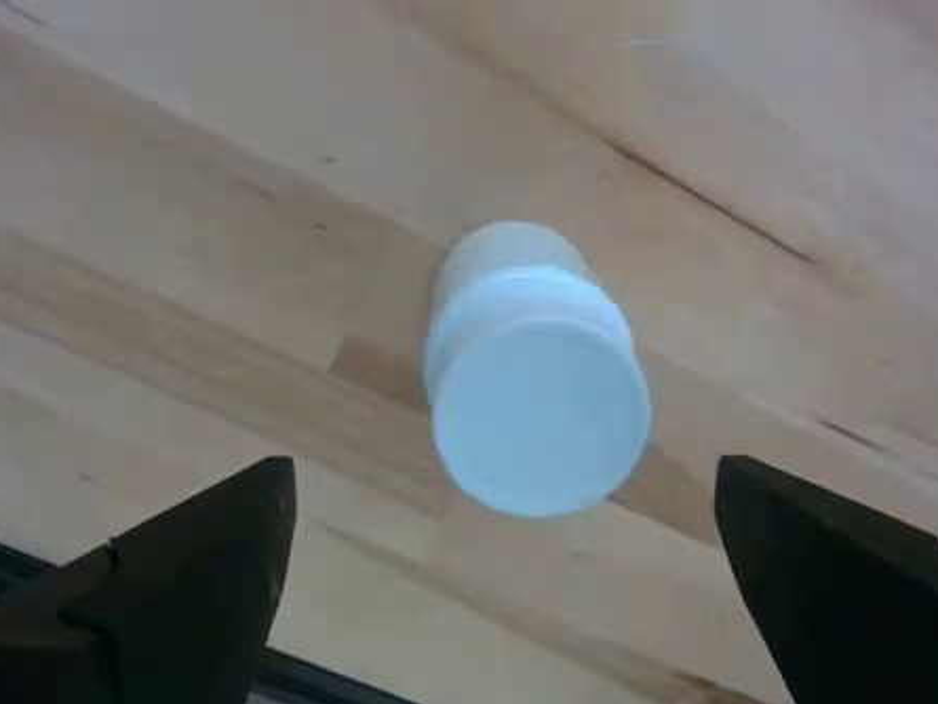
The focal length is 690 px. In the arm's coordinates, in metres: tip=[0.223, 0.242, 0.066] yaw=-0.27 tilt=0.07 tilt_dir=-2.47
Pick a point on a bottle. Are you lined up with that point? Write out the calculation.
Bottle: pixel (530, 380)
Where the gripper would land: (524, 482)
Offset right in the picture ≈ 0.000 m
Offset up in the picture ≈ 0.018 m
Picture right, in the arm's axes = (cos(yaw), sin(yaw)) = (cos(-0.27), sin(-0.27)) = (0.964, -0.267)
Picture up, in the arm's axes = (-sin(yaw), cos(yaw)) = (0.267, 0.964)
Move = offset right × picture right + offset up × picture up = 0.000 × (0.964, -0.267) + 0.018 × (0.267, 0.964) = (0.005, 0.017) m
Target = tip + move = (0.223, 0.242) + (0.005, 0.017) = (0.228, 0.259) m
Distance to move = √(0.005² + 0.017²) = 0.018 m
Lined up (within 0.02 m)? 0.018 < 0.02, so yes
